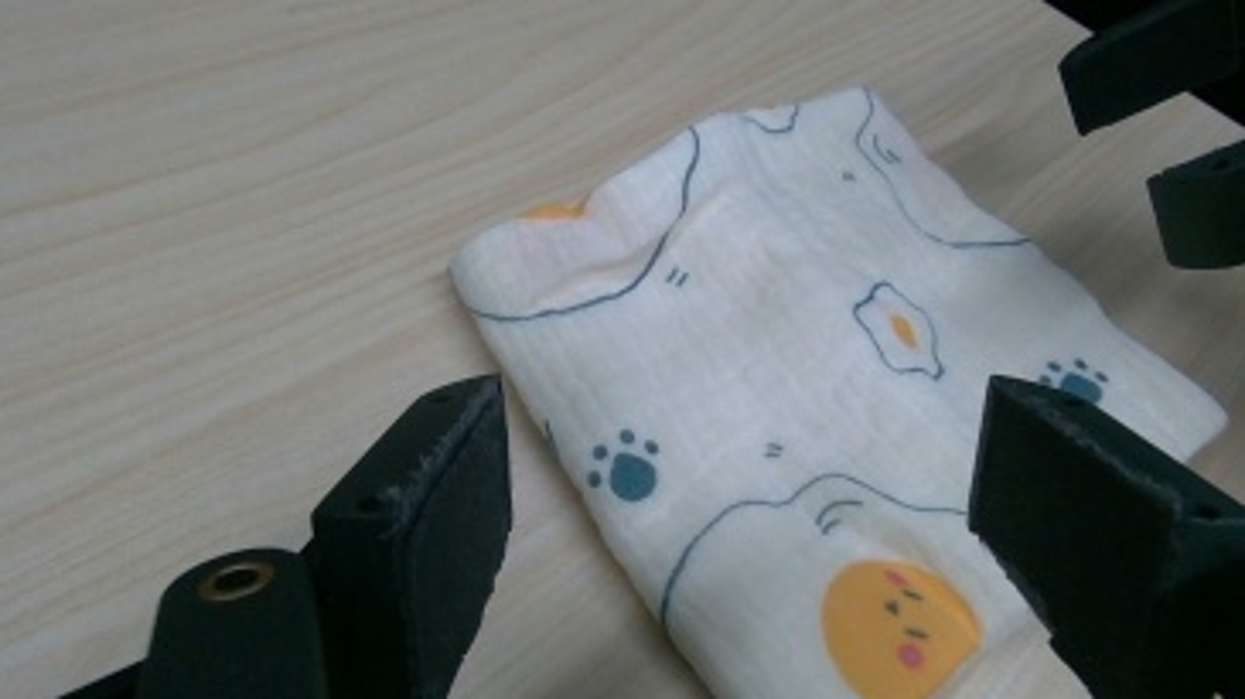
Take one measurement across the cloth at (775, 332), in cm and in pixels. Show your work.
True span ≈ 13.9 cm
Edge pixels: (634, 169), (1021, 619)
Span in the image = √((1021 − 634)² + (619 − 169)²) = 594 px
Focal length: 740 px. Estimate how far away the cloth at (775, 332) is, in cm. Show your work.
Distance = focal length × true span ÷ span in the image = 740 × 13.9 ÷ 594 = 17.3 cm
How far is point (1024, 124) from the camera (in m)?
0.292
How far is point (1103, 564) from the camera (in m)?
0.075
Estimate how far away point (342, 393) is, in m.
0.167
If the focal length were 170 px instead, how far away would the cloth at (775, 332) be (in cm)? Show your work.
Distance = focal length × true span ÷ span in the image = 170 × 13.9 ÷ 594 = 4.0 cm
